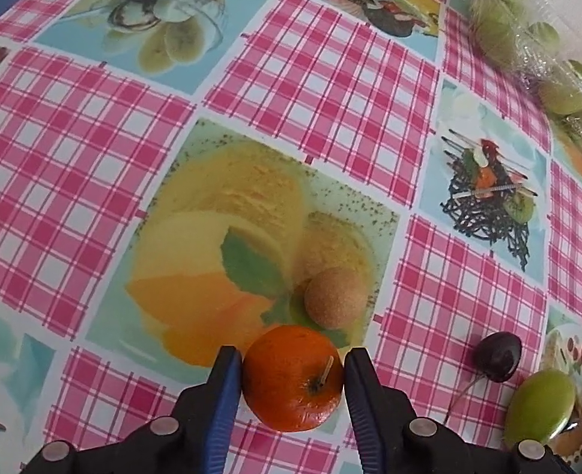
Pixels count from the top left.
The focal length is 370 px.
[request] which is deeper the tangerine at (288, 391) or the small tan round fruit at (336, 297)
Return JSON.
[reply] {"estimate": "small tan round fruit"}
[request] The spot at (216, 23) — depth? Answer in mm. Return JSON.
[reply] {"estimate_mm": 190}
[request] How far into the scene is the spot at (525, 62), counting from the camera? Answer in mm. Return JSON.
[reply] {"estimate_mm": 234}
[request] Distance of the tangerine at (288, 391) relative to the small tan round fruit at (336, 297)? Answer in mm. Return JSON.
[reply] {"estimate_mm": 48}
[request] What's the distance to the spot at (69, 320) from the camera position? Answer in mm. Return JSON.
[reply] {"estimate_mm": 126}
[request] what depth is the spot at (498, 314) at
Answer in mm. Return JSON.
[reply] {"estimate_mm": 186}
[request] The spot at (3, 243) is how far from the camera? Answer in mm. Return JSON.
[reply] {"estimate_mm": 126}
[request] From where this photo was taken, how far away is the spot at (204, 233)? Answer in mm. Return JSON.
[reply] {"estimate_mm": 154}
